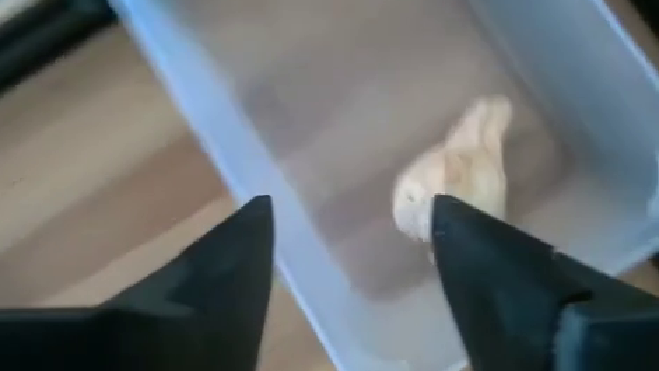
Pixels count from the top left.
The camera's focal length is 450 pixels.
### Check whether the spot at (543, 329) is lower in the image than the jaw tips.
yes

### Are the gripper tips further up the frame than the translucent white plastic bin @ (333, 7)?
no

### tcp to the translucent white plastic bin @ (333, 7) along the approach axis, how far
12.0 cm

